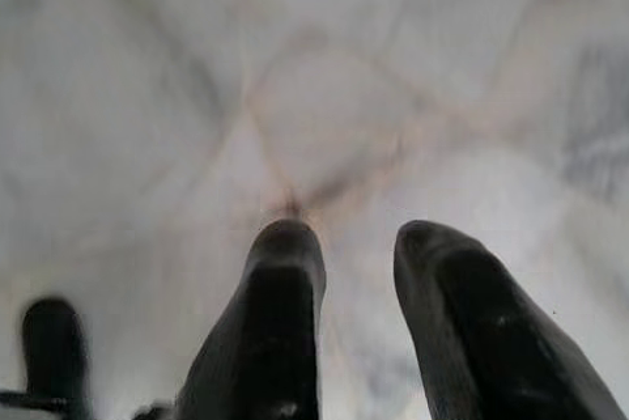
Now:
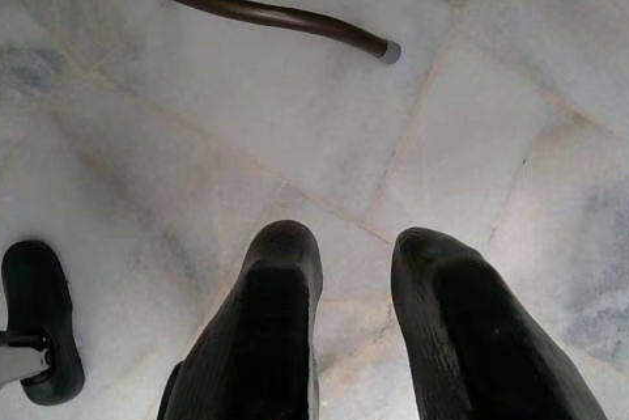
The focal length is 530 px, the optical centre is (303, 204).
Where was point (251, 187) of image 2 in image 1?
[275, 26]
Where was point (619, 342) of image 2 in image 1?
[612, 183]
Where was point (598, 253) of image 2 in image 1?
[592, 102]
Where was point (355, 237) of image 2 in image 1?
[369, 75]
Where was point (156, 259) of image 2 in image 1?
[182, 85]
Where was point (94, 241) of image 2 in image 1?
[126, 65]
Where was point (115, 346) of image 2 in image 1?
[138, 161]
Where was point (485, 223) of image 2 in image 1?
[489, 70]
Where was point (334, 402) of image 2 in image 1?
[344, 223]
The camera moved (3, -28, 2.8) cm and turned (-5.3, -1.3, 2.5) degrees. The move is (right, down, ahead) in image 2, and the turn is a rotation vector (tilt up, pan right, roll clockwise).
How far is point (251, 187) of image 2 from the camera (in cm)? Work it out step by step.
Match in image 1: (275, 26)
Lens distortion: small
Corrected for the turn = (275, 26) rotated by (5.3, 1.3, -2.5) degrees = (277, -29)
Shift in y = -29 - 187 = -216 px
Pixels from centre = -29 - 204 = -233 px
Depth = (focal length * move down - pixels from centre * move ahead) / shift = (530 * (-28) - (-233) * 2.8) / (-216) = (-14840 - (-652.4)) / (-216) = -14187.6 / (-216) = 65.7 cm
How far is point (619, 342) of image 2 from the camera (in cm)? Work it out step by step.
Match in image 1: (612, 183)
Lens distortion: small
Corrected for the turn = (612, 183) rotated by (5.3, 1.3, -2.5) degrees = (629, 119)
Shift in y = 119 - 342 = -223 px
Pixels from centre = 119 - 204 = -85 px
Depth = (focal length * move down - pixels from centre * move ahead) / shift = (530 * (-28) - (-85) * 2.8) / (-223) = (-14840 - (-238)) / (-223) = -14602 / (-223) = 65.5 cm
